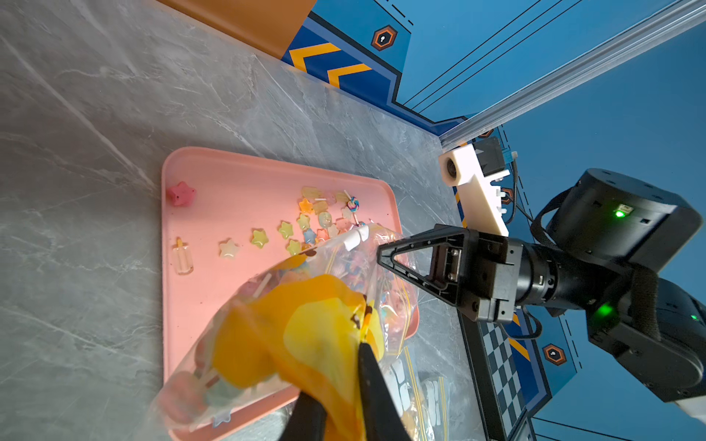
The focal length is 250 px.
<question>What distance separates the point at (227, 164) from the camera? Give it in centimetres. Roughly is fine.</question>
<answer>30 cm</answer>
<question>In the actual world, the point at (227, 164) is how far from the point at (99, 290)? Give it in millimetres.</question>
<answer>162 mm</answer>
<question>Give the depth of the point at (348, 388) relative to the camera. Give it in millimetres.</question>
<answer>74 mm</answer>
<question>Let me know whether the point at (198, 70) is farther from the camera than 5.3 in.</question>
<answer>Yes</answer>
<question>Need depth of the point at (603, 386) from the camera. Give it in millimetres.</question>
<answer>547 mm</answer>
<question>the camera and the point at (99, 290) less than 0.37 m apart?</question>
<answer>Yes</answer>
